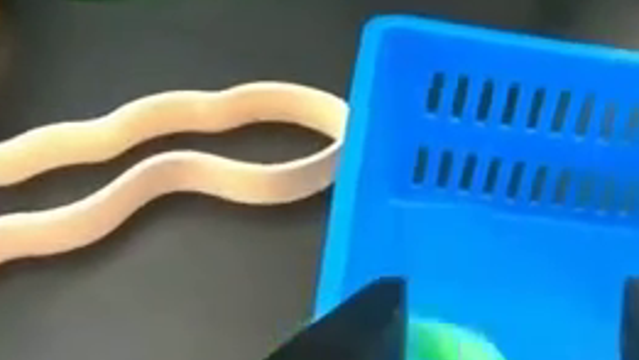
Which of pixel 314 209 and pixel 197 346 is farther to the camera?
pixel 314 209

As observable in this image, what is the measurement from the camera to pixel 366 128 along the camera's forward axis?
0.18 meters

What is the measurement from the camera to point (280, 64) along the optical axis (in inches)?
10.85

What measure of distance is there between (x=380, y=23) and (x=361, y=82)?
23 millimetres

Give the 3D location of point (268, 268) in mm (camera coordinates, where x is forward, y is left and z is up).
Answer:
(219, 13, -24)

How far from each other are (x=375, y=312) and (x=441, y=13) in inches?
8.93

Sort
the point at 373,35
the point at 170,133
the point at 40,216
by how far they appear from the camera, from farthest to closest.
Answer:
the point at 170,133 → the point at 40,216 → the point at 373,35

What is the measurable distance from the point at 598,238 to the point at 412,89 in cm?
7.4

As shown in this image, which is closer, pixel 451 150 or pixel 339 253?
pixel 339 253

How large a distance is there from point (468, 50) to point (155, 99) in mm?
97

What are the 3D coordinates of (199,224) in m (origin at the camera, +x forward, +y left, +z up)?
(0.228, 0.033, -0.012)

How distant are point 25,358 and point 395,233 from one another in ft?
0.32

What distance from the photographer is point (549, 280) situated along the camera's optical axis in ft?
0.71

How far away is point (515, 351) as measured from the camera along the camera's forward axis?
0.663 feet

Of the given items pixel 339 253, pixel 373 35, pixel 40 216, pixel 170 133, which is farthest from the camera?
pixel 170 133

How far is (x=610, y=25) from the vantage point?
30.7cm

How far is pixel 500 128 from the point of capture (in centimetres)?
21.2

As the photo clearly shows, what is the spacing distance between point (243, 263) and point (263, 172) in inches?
1.04

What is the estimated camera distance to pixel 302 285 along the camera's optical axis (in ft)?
0.71

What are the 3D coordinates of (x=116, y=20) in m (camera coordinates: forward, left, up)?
(0.286, 0.069, 0.055)

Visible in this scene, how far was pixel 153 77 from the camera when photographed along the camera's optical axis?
10.55 inches

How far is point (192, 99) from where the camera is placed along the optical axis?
0.24 metres
